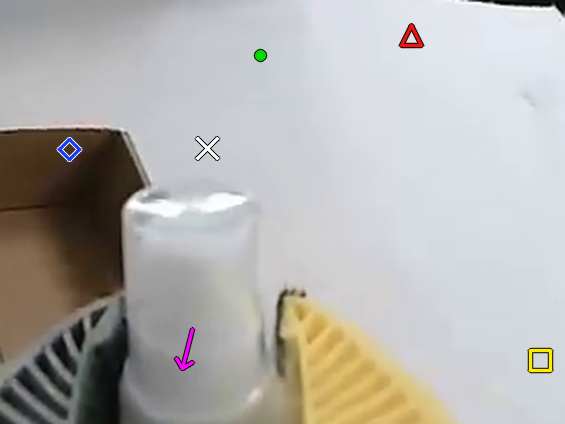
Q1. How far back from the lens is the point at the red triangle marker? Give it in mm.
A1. 611

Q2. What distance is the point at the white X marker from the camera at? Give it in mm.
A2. 453

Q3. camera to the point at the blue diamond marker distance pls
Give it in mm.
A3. 380

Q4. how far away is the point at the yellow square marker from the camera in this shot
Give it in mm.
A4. 446

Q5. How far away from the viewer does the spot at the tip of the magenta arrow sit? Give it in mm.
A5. 117

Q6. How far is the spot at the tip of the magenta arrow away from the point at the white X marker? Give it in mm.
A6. 342

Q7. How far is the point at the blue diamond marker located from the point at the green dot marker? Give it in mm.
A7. 185

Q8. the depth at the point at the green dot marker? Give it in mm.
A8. 527

